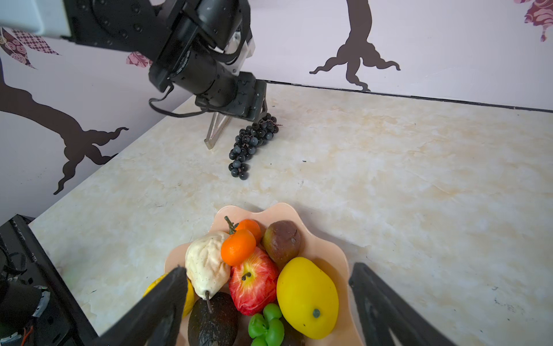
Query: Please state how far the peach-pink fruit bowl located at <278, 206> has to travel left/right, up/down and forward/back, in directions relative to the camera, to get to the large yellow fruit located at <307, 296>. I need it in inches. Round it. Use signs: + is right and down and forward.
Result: 1, 2, -4
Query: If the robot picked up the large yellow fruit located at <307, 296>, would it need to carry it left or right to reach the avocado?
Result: left
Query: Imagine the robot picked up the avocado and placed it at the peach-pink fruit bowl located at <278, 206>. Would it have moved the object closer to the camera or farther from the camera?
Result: farther
